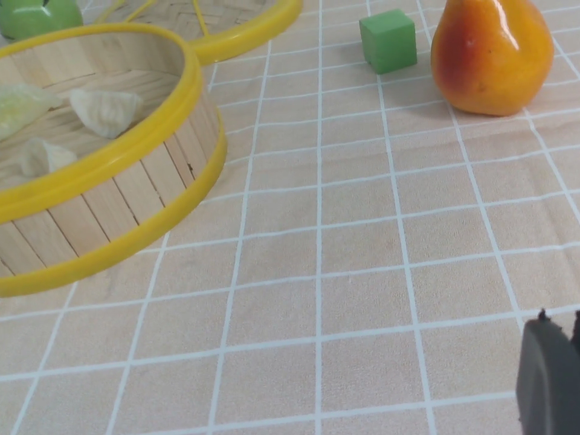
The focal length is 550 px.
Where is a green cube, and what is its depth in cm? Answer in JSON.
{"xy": [388, 32], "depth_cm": 43.7}
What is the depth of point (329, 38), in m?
0.523
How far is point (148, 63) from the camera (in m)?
0.455
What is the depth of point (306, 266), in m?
0.313
